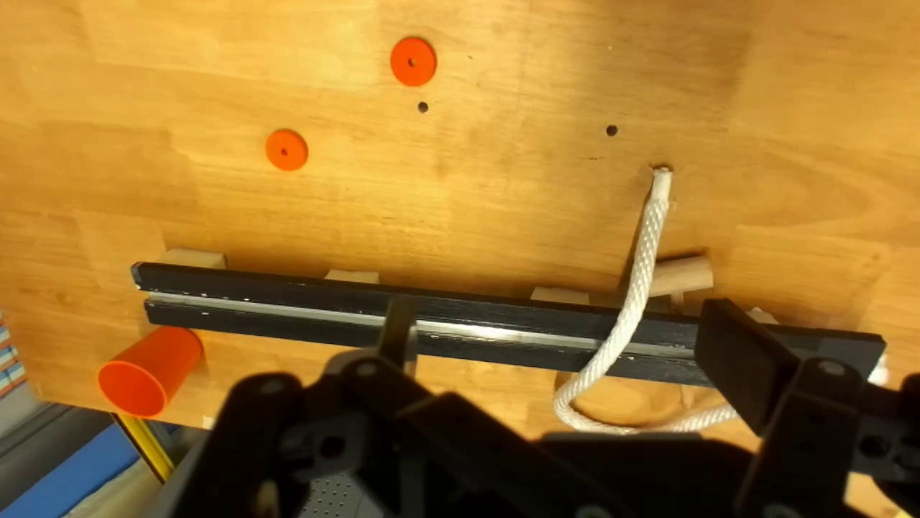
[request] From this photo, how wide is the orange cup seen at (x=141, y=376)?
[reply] I'd estimate 7.0 cm.
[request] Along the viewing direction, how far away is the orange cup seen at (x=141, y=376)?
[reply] 58.2 cm.
